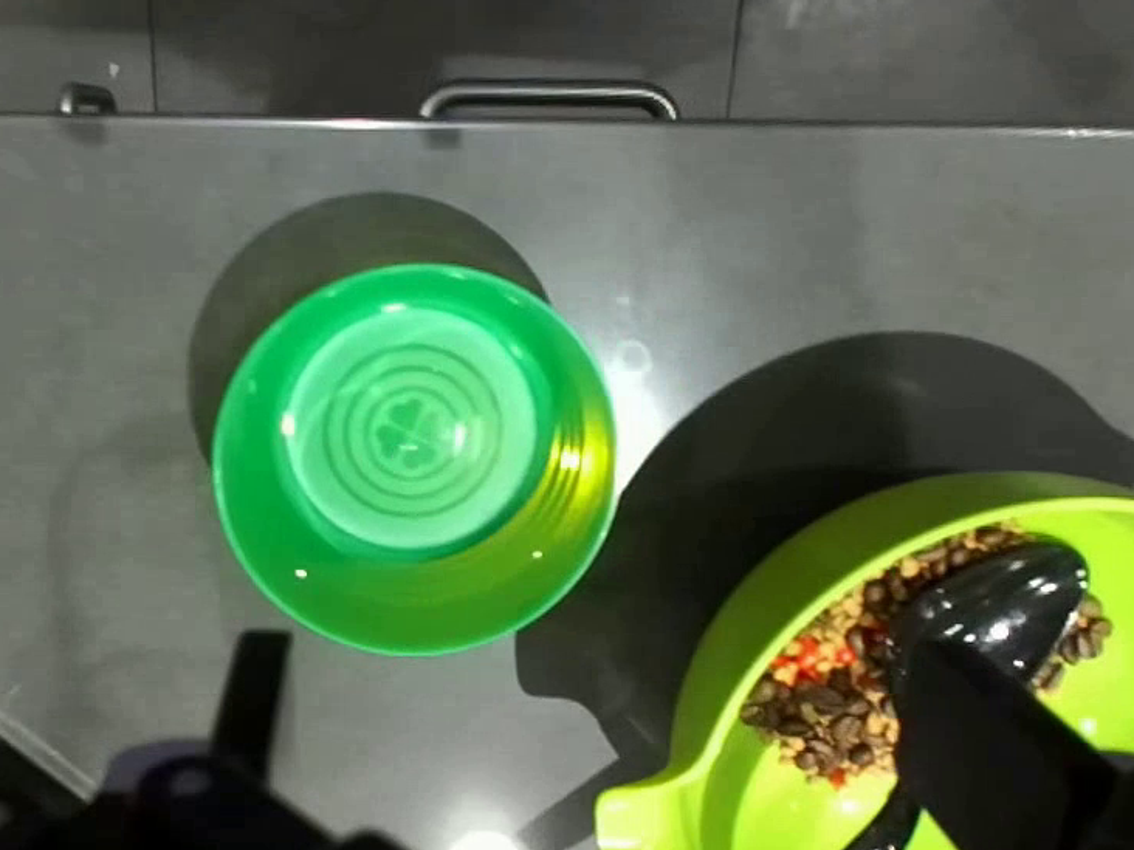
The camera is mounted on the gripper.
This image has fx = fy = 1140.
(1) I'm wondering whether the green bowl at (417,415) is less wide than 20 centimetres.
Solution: Yes
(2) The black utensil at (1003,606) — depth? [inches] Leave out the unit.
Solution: 14.3
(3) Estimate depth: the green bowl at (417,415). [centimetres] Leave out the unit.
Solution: 37.3
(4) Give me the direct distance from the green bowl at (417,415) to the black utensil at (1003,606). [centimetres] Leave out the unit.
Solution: 19.7
